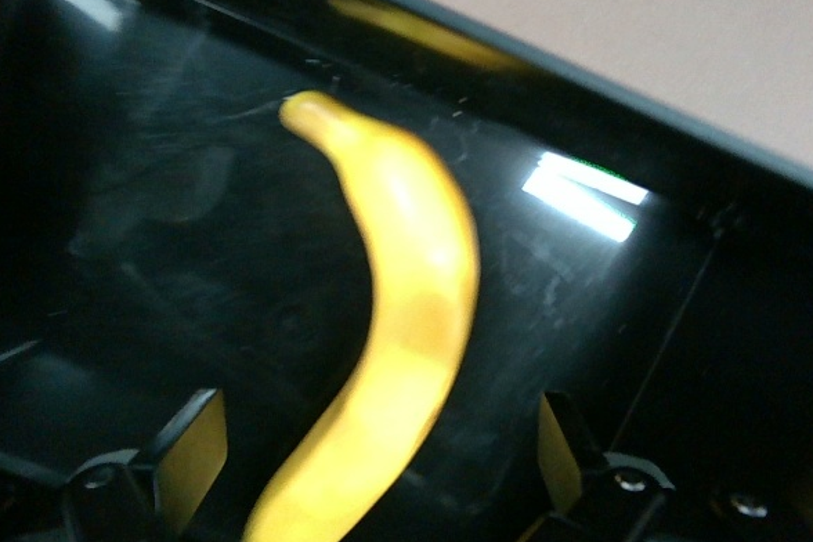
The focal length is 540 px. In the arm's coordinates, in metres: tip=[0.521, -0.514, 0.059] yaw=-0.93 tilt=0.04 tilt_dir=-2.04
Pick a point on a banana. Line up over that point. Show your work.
Banana: pixel (396, 324)
Spot straight below the gripper: (384, 393)
Offset right in the picture: about 0.004 m
Offset up in the picture: about 0.024 m
Picture right, in the arm's axes = (cos(yaw), sin(yaw)) = (cos(-0.93), sin(-0.93)) = (0.598, -0.802)
Picture up, in the arm's axes = (-sin(yaw), cos(yaw)) = (0.802, 0.598)
Move = offset right * picture right + offset up * picture up = 0.004 * (0.598, -0.802) + 0.024 * (0.802, 0.598) = (0.022, 0.011) m
Goal = tip + move = (0.521, -0.514) + (0.022, 0.011) = (0.543, -0.503) m
Distance to move = sqrt(0.022^2 + 0.011^2) = 0.025 m
Lined up to begin with (within 0.02 m)? 0.025 >= 0.02, so no
